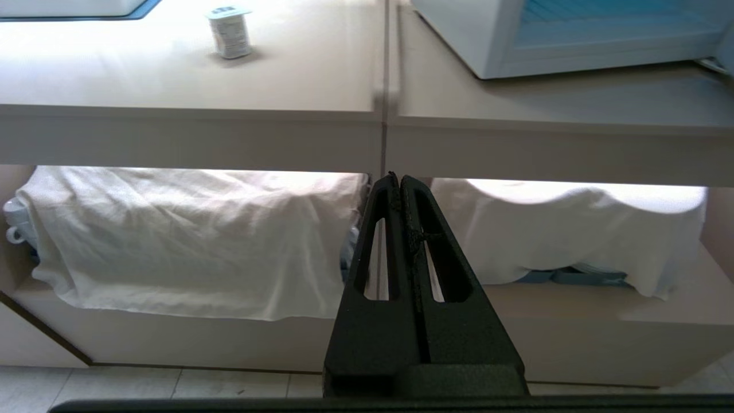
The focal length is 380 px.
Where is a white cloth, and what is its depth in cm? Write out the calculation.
Position in the image: (195, 242)
Edges: (38, 240), (340, 247)
Size in pixels = √((340 - 38)² + (247 - 240)²) = 302 px
True size ≈ 65.7 cm
Depth = focal length · true size / size in pixels = 380 · 65.7 / 302 = 82.7 cm
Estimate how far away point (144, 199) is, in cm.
79.4
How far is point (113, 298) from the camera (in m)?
0.827
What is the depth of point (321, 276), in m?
0.790
